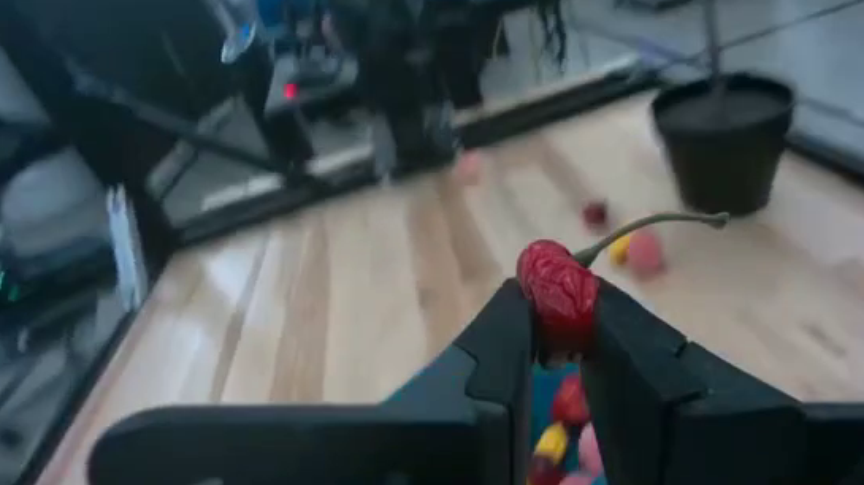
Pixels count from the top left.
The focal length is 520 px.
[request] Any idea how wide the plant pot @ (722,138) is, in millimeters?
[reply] 96
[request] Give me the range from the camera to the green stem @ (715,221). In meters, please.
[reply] 0.466
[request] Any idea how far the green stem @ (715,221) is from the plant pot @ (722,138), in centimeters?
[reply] 8.8
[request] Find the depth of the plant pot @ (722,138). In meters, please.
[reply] 0.413
